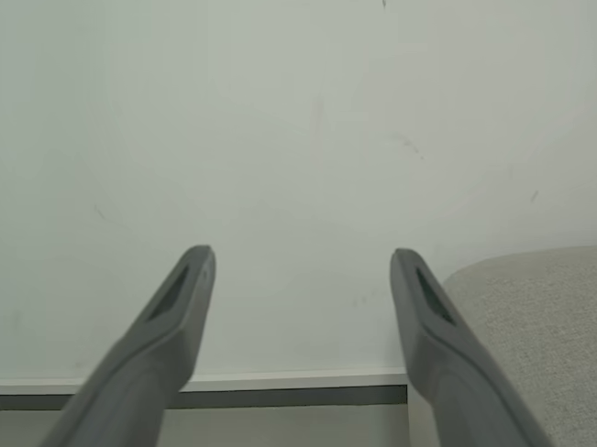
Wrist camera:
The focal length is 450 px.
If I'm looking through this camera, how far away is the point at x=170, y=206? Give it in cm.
Roughly 62.9 cm from the viewpoint.
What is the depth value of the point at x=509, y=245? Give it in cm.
About 60.1 cm from the camera.
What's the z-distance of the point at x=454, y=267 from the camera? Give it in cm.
Estimated at 62.4 cm.
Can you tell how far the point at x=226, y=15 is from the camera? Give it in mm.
The point at x=226, y=15 sits about 522 mm away.
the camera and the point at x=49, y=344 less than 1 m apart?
yes
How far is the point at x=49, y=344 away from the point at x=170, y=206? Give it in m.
Approximately 0.356 m.
